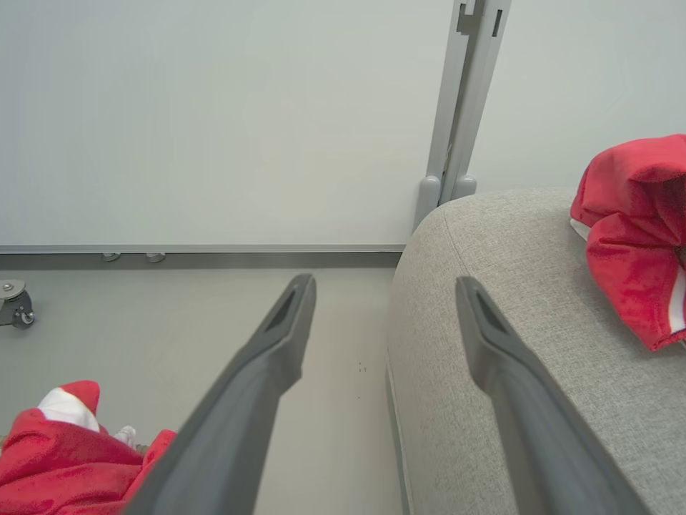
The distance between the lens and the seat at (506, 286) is 26.6 centimetres.
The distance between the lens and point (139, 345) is 62.6 centimetres.
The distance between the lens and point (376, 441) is 49.8 centimetres.
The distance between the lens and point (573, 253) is 27.1 centimetres.
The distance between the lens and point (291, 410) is 53.5 centimetres.
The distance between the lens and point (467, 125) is 58.8 centimetres.
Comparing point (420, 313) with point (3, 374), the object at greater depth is point (3, 374).
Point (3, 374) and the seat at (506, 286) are 76.0 centimetres apart.
